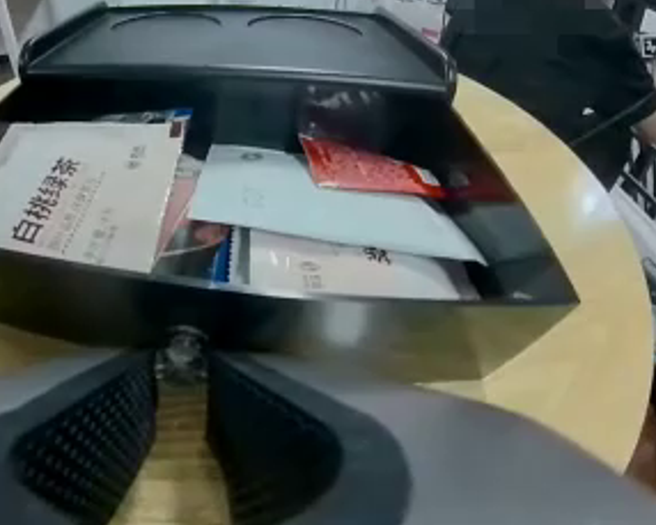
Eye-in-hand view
Input: Which one is farther, camera-wise: point 115,237 or point 439,30?
Output: point 439,30
Input: What distance separates point 379,97 from point 278,72? In millimeters, please. Leave out the unit.
Output: 53
Input: What depth does the camera see point 271,33 at? In millimeters, please. Leave out the unit.
Output: 195
Input: Checking: how far is point 303,136 from my camera right now? In millimeters, please. Leave out the unit.
Output: 179
